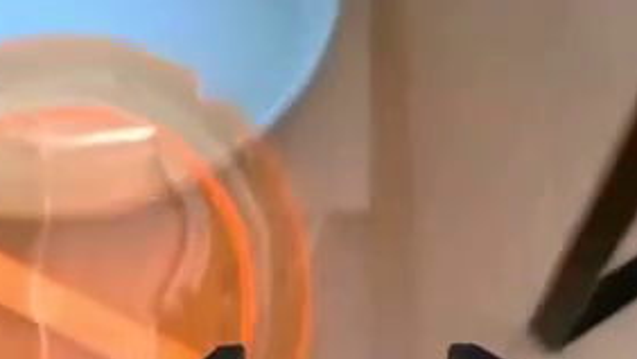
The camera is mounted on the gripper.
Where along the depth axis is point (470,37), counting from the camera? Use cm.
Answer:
27.2 cm.
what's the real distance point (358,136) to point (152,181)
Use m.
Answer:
0.071 m.
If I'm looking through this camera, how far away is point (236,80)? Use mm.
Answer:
264 mm.
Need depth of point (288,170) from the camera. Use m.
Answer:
0.246 m.
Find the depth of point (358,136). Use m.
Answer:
0.252 m.
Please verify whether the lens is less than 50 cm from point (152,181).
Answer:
Yes.
